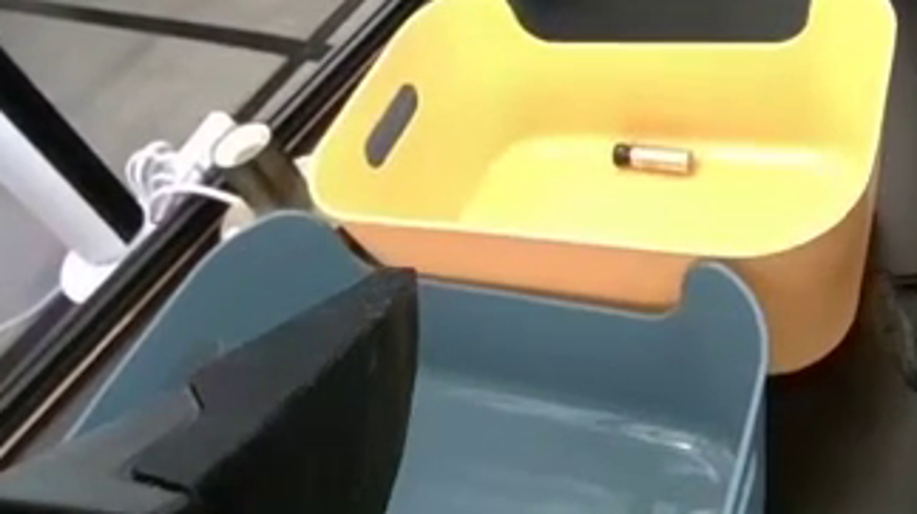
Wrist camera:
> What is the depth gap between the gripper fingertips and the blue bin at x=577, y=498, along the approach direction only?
26 centimeters
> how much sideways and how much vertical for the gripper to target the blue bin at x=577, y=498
left: 1 centimeter, down: 25 centimeters
